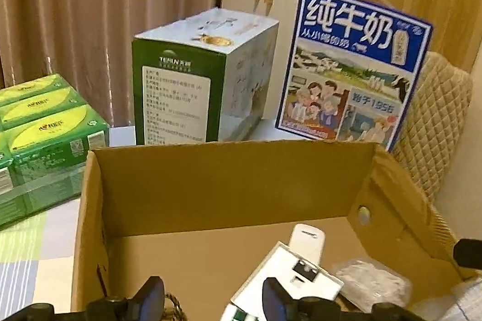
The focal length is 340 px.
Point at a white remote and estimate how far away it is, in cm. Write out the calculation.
Pixel: (308, 241)
Endpoints: (289, 238), (323, 248)
Span in the image = sqrt((323 - 289)^2 + (248 - 238)^2) = 35 px
Actual span: about 4.4 cm
Depth = focal length * actual span / span in the image = 340 * 4.4 / 35 = 42.7 cm
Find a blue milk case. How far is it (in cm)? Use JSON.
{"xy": [355, 65], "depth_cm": 50.0}
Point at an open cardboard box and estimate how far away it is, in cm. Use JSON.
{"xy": [224, 170], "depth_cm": 36.2}
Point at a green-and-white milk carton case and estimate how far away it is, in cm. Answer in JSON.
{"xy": [201, 80], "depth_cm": 37.8}
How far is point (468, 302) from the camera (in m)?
0.359
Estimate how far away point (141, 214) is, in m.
0.381
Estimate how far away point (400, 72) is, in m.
0.472
